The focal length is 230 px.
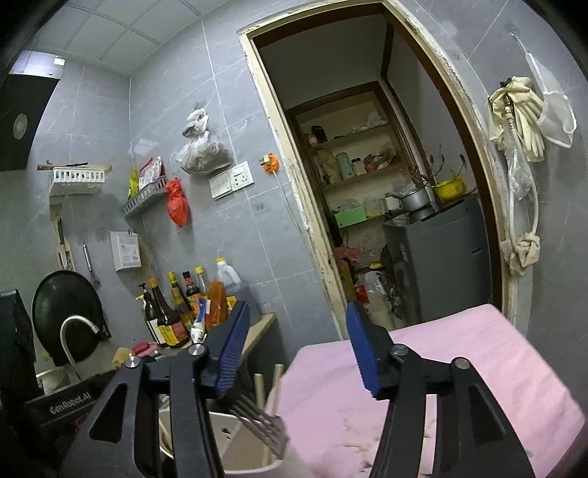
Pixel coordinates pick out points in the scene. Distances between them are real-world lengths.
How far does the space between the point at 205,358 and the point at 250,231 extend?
2.345 feet

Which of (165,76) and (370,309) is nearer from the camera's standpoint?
(165,76)

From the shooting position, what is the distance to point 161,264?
907 mm

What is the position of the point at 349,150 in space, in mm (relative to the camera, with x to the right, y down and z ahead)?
(496, -891, 1905)

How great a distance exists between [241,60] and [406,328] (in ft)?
3.561

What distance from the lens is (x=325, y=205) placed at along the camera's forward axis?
1920 mm

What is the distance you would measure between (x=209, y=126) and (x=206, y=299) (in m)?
0.665

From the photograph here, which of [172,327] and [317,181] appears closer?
[172,327]

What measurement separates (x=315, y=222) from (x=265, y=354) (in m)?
0.560

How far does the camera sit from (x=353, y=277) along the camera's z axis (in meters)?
1.706

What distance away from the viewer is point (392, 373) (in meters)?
0.071

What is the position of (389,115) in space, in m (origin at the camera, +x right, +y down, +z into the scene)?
(0.825, -1.160, 1.612)

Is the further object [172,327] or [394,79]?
[394,79]

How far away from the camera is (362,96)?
169.8cm

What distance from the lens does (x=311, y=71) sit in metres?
1.583

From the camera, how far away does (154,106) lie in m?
0.802

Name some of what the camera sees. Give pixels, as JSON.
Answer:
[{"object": "holder", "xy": [254, 469]}]

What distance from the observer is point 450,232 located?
0.930 m
